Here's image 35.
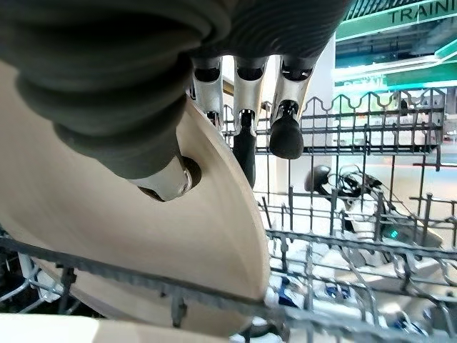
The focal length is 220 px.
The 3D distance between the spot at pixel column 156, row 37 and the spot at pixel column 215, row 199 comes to 90 millimetres.
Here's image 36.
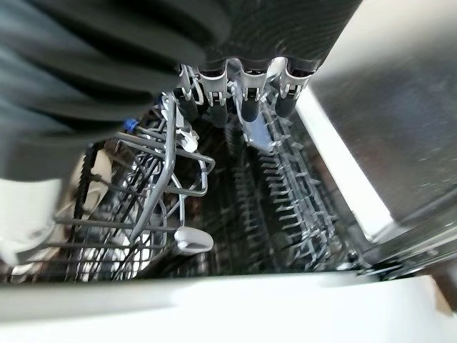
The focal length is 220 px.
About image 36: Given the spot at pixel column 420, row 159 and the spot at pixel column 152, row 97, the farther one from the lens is the spot at pixel column 420, row 159.
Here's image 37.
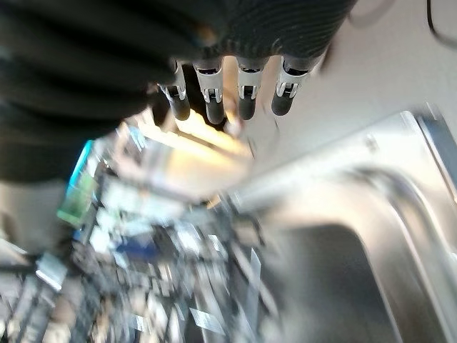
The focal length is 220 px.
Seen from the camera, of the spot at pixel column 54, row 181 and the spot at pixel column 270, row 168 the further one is the spot at pixel column 270, row 168.
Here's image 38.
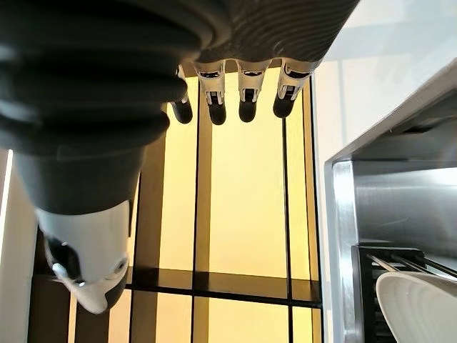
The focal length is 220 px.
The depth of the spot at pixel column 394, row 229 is 343 millimetres.
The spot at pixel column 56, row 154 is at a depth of 50 millimetres.
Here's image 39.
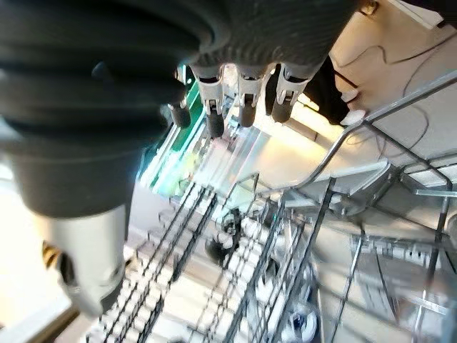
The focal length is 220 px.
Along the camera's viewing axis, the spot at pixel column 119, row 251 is 102 millimetres out.
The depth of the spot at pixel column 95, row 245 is 86 millimetres.
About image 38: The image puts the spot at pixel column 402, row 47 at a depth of 179 millimetres.
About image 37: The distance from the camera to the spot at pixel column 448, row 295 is 207 millimetres.
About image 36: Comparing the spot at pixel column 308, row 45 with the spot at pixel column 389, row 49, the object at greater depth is the spot at pixel column 389, row 49.
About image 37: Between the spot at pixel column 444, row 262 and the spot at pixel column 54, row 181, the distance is 370 millimetres.
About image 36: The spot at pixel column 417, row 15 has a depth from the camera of 232 millimetres.
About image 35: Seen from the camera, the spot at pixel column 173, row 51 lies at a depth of 51 millimetres.
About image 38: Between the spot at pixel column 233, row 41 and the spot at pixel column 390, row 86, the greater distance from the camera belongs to the spot at pixel column 390, row 86.
